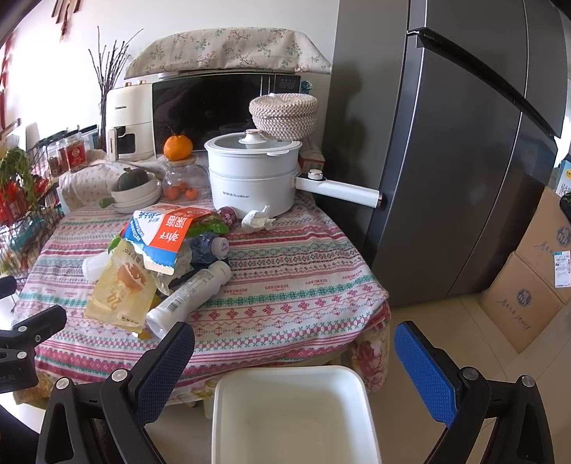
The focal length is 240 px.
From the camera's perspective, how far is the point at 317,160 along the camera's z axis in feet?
2.686

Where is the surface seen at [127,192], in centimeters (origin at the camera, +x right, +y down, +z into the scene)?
(-42.8, -11.7, 54.6)

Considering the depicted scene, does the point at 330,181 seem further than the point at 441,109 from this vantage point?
Yes

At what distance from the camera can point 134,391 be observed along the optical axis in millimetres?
55

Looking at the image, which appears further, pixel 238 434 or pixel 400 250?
pixel 400 250

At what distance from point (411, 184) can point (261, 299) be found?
1.305 feet

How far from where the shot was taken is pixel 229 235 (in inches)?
20.62

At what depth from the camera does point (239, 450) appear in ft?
0.870

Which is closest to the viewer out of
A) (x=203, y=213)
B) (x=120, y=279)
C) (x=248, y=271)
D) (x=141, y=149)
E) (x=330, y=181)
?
(x=120, y=279)

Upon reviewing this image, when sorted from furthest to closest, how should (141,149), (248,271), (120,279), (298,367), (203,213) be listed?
(141,149), (248,271), (203,213), (298,367), (120,279)

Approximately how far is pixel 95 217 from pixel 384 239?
32.19 inches

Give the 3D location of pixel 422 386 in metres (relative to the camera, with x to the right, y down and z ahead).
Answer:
(0.053, 0.059, 0.068)

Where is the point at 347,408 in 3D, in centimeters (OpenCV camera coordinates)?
(10.2, 29.4, 31.4)

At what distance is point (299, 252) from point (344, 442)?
0.383 metres

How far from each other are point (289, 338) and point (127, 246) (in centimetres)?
28.6

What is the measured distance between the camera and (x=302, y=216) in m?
0.601

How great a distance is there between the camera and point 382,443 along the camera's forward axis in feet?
1.234

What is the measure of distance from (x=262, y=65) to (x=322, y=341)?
2.211 ft

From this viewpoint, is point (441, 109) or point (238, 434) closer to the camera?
point (238, 434)

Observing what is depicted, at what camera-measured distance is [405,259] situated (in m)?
0.599

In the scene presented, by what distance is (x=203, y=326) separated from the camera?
0.324m

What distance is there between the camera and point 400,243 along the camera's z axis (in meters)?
0.563

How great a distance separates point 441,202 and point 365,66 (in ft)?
1.442
